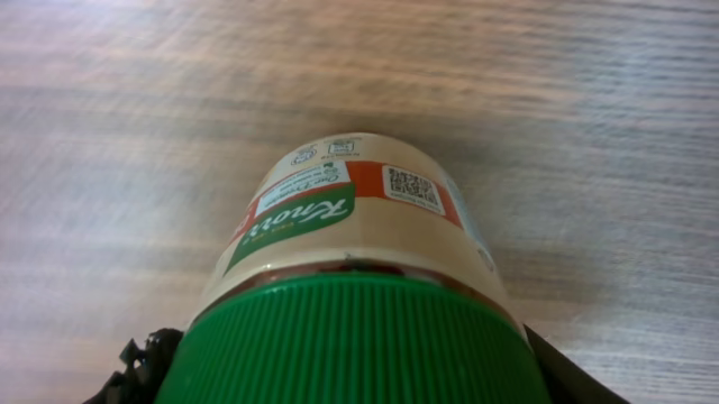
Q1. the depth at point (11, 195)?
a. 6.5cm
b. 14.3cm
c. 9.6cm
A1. b.

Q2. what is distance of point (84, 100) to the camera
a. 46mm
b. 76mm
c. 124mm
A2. c.

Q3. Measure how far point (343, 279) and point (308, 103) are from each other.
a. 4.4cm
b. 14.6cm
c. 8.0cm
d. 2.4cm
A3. c.

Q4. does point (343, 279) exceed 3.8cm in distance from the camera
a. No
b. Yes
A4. b.

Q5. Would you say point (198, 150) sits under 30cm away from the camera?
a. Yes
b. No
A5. a.

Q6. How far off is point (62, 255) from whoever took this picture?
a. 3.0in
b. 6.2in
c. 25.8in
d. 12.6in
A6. b.

